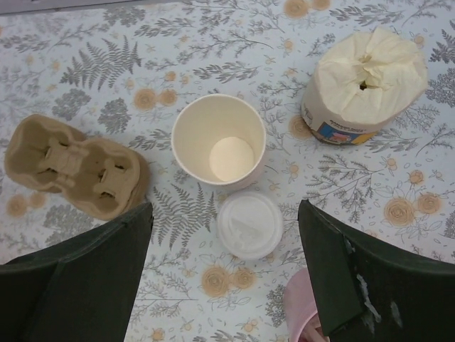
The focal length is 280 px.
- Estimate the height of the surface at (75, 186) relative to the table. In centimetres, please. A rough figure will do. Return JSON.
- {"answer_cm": 6}
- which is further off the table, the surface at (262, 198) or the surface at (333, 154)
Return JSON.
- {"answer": "surface at (262, 198)"}
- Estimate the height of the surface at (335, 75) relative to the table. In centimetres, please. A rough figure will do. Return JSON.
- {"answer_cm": 12}
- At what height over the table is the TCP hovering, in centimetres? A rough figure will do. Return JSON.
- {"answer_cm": 27}
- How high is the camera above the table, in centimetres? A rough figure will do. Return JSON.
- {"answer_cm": 42}
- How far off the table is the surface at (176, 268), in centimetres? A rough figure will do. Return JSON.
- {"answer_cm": 0}
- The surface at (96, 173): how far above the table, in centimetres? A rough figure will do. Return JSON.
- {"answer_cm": 4}
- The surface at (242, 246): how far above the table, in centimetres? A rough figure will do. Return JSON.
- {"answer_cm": 4}
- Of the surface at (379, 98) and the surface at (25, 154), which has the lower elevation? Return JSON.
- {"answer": "surface at (25, 154)"}
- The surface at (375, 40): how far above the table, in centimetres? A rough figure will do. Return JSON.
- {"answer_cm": 12}
